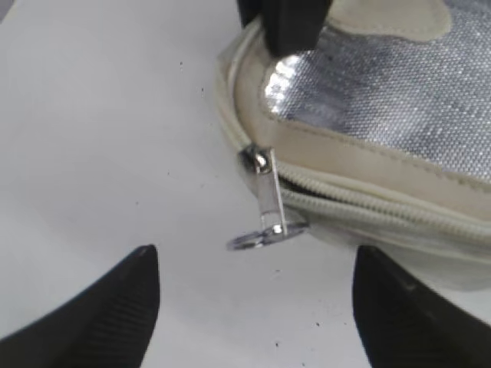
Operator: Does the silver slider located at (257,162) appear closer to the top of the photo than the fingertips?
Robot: Yes.
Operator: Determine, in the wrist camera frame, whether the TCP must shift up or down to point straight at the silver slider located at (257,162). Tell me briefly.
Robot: Needs to go up.
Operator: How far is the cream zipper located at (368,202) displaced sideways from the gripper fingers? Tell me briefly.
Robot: Maybe 3.4 cm to the right.
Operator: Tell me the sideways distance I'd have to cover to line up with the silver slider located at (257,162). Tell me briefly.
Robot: 0.1 cm to the right, roughly.
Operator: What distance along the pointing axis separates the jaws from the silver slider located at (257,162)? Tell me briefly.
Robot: About 1.6 cm, forward only.
